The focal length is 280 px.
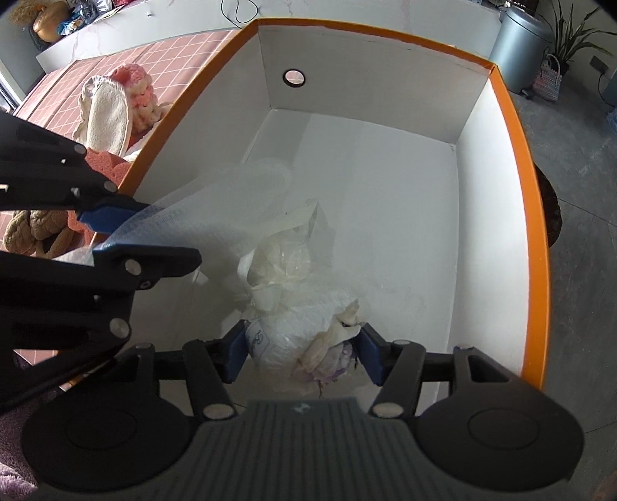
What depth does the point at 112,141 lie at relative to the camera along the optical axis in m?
0.241

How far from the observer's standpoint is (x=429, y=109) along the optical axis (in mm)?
231

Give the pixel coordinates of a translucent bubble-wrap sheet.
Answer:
(216, 208)

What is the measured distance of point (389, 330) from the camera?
204 millimetres

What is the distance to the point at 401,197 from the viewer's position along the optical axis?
0.242m

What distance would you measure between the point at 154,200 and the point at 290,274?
92 mm

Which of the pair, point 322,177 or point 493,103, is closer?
point 493,103

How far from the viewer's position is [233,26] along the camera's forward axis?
1125 mm

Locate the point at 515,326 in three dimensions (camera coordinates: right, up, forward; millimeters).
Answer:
(105, -33, 112)

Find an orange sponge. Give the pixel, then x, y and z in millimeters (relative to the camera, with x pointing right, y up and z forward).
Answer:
(104,162), at (-162, 79, 184)

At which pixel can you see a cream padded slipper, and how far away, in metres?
(104,112), 0.232 metres

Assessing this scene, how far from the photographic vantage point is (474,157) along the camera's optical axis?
8.23 inches

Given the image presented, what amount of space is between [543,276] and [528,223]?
0.113 feet

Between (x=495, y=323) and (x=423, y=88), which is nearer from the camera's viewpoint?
(x=495, y=323)

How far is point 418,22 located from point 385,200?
1.364 metres

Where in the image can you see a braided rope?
[39, 227]

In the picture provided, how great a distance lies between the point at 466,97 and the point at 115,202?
278 millimetres

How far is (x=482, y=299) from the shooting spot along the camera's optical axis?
15.9 cm

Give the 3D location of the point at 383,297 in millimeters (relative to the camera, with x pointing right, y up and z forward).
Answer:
(60, -29, 213)

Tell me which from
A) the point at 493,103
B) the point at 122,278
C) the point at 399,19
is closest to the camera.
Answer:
the point at 122,278

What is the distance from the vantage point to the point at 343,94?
250 mm
